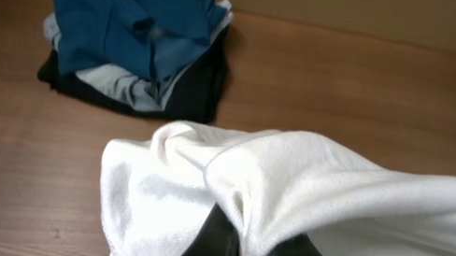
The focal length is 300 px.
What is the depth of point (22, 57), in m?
0.525
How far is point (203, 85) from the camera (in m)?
0.503
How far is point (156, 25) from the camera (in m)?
0.482
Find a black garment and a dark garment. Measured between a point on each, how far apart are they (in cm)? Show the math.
Black garment: at (192, 106), depth ≈ 48.6 cm
Dark garment: at (137, 19), depth ≈ 46.5 cm
Difference across the image ≈ 15.6 cm
Depth difference = 48.6 - 46.5 = 2.1 cm
Distance = sqrt(difference across the image^2 + depth difference^2) = sqrt(15.6^2 + 2.1^2) = 15.7 cm
